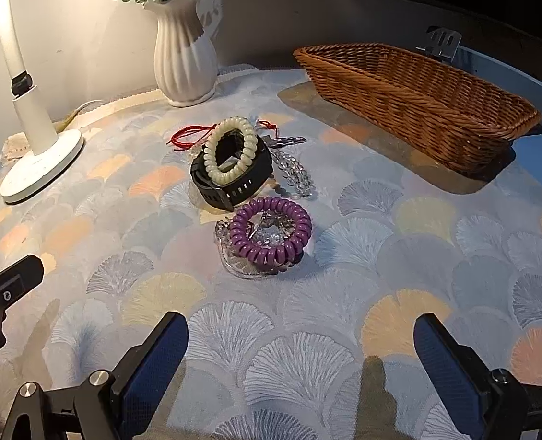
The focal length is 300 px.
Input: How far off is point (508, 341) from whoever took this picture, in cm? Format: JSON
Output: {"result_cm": 12.0}
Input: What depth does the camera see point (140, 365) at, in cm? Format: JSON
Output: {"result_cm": 7.6}
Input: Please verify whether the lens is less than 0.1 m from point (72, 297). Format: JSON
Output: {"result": false}
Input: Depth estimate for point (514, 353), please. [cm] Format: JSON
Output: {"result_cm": 11.3}
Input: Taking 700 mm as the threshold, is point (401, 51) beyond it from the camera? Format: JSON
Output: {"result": false}
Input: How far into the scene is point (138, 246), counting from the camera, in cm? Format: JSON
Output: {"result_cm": 20.9}
